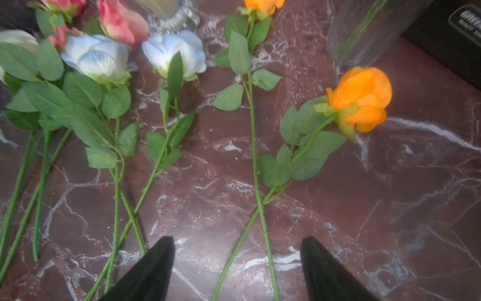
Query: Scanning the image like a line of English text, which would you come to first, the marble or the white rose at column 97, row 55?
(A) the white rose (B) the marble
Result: A
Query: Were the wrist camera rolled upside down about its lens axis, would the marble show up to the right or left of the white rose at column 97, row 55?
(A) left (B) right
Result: A
